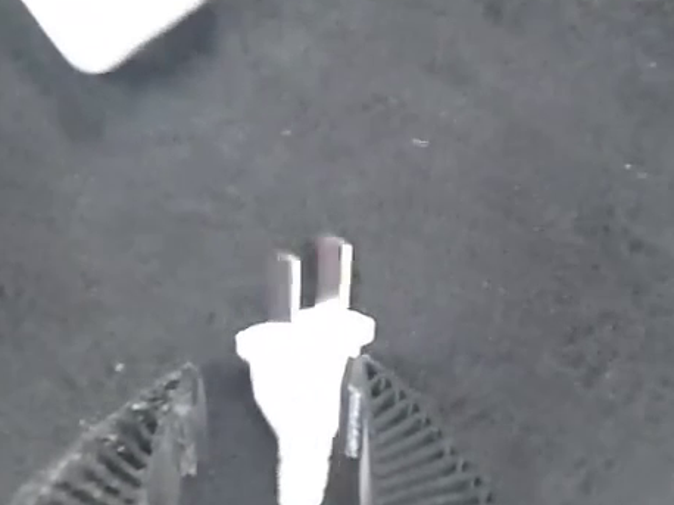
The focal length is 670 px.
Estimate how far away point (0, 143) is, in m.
0.110
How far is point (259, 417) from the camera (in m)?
0.127
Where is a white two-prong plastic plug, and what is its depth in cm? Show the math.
Pixel: (299, 352)
Opposite edges: (237, 352), (342, 385)
Size in pixels = √((342 - 237)² + (385 - 352)²) = 110 px
Actual size ≈ 2.0 cm
Distance from the camera = focal length · actual size / size in pixels = 670 · 2.0 / 110 = 12.2 cm
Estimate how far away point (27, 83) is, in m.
0.109
